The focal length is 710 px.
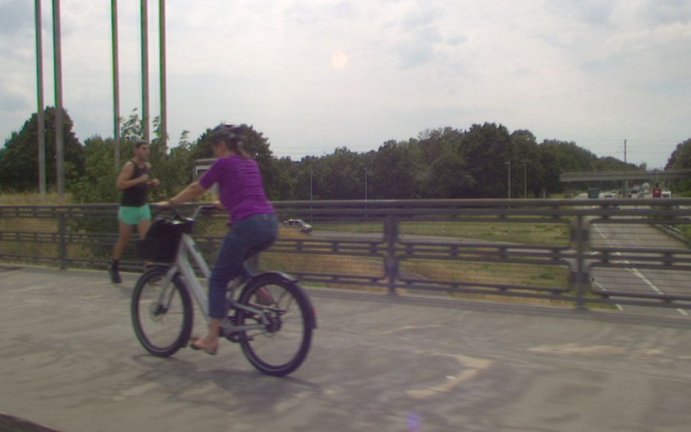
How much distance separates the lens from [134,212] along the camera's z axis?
9.87 m

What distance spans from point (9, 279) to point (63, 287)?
1.66 metres

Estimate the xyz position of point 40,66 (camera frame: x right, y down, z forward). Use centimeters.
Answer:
(-1504, -707, 3499)

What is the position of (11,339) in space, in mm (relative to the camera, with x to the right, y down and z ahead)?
(-3118, 1093, 6691)

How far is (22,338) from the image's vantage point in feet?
22.2

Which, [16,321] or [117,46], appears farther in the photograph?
[117,46]

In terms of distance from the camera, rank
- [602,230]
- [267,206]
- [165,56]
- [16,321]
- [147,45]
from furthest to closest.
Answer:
[165,56]
[147,45]
[16,321]
[602,230]
[267,206]

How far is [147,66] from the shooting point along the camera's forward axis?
30.3 metres

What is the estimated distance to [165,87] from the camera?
33.9 m

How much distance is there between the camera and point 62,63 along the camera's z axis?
28105 mm

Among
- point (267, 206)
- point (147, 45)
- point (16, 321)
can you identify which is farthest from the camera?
point (147, 45)

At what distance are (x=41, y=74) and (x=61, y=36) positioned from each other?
7.84m

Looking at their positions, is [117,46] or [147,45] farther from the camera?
[117,46]

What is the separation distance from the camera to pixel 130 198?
9810 mm

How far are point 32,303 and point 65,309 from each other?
33.4 inches

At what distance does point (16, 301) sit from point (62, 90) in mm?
21449

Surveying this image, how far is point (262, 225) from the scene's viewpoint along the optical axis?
4.92 m

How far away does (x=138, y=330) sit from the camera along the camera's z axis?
652 centimetres

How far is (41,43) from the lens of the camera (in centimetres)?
3490

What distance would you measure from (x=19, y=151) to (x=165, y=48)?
53593mm

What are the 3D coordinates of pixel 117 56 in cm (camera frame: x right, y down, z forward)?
(-1156, -773, 3580)

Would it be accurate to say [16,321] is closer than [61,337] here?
No

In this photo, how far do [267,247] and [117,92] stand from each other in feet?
110
